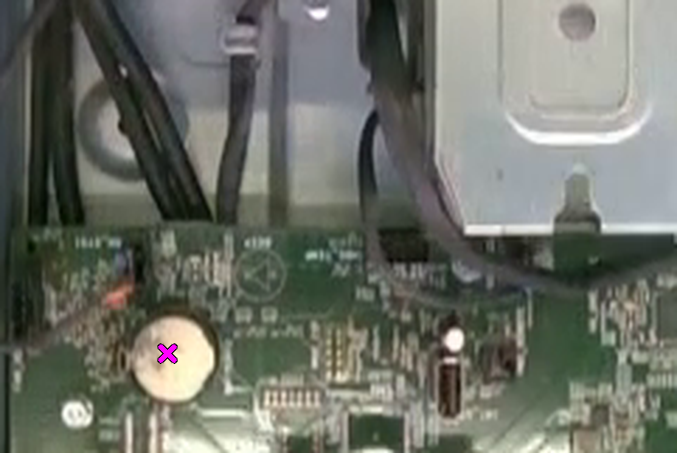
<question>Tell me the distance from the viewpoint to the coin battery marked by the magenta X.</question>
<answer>263mm</answer>
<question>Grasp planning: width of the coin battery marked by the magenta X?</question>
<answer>20mm</answer>
